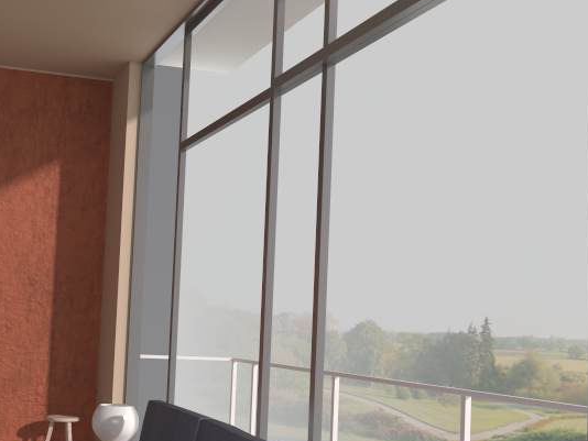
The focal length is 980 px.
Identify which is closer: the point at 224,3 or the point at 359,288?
the point at 224,3

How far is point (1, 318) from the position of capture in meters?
7.00

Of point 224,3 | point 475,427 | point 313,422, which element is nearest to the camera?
point 313,422

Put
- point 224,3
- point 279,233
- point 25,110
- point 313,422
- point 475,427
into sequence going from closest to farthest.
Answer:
point 313,422
point 224,3
point 25,110
point 475,427
point 279,233

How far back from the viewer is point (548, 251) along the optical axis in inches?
882

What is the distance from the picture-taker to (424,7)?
323cm

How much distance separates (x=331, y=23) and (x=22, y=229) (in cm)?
391

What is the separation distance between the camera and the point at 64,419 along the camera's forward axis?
266 inches

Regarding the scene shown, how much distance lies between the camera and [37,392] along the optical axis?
704cm

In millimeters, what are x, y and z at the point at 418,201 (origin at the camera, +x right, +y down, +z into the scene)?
(2959, -435, 23435)

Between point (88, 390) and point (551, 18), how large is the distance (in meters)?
18.5

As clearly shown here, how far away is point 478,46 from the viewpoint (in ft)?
76.9

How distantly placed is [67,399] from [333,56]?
4.24 m

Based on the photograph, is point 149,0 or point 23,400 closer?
point 149,0

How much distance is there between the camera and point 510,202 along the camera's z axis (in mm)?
22791

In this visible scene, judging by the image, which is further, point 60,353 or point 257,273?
point 257,273

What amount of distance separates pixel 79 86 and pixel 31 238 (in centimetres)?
121

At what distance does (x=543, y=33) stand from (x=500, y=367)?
7.76 m

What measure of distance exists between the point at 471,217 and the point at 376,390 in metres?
4.67

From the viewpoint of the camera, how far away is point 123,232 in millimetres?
6805

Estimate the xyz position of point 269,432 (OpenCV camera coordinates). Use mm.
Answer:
(-610, 5238, 23862)

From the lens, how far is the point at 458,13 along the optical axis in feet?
77.7

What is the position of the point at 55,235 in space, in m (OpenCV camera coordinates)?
(-1.78, 0.11, 7.20)
